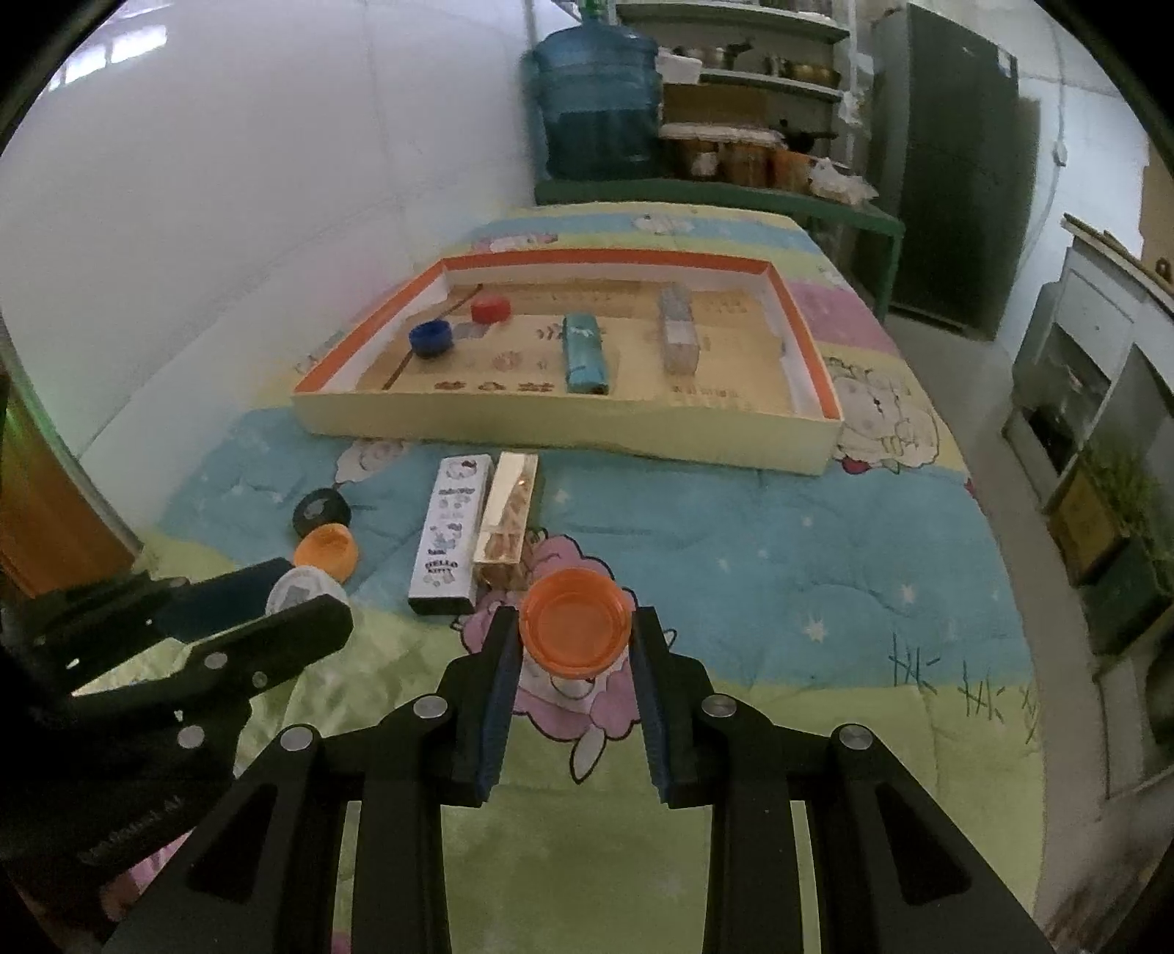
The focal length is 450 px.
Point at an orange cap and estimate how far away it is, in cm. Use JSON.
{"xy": [577, 621], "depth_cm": 12.0}
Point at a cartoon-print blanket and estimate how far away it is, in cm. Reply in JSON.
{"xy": [850, 594], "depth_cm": 15.4}
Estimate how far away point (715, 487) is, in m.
0.196
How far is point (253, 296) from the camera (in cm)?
27.3
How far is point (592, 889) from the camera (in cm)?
9.6
